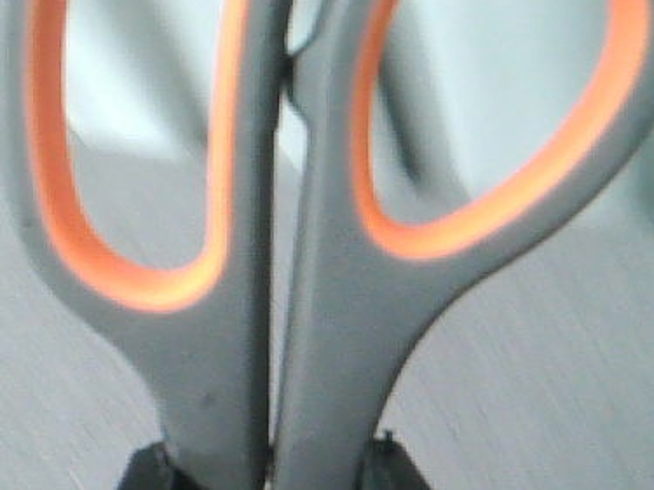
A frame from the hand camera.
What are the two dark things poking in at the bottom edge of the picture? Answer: They look like the tips of your own gripper.
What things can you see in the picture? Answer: I can see grey and orange scissors, dark gripper tips at the bottom edge, a greyish surface and something pale and blurry behind.
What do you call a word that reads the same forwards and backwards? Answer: It is called a palindrome.
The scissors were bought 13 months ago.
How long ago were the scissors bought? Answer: 13 months ago
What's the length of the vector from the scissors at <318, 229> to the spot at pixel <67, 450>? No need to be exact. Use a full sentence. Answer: The 3D distance between the scissors at <318, 229> and the spot at pixel <67, 450> comes to 0.41 m.
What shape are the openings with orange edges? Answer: Elongated, rounded loops
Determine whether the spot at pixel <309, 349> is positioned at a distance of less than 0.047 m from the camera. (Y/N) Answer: N
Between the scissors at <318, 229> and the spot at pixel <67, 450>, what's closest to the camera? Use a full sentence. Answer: Comparing the scissors at <318, 229> and the spot at pixel <67, 450>, the smaller distance from the camera belongs to the scissors at <318, 229>.
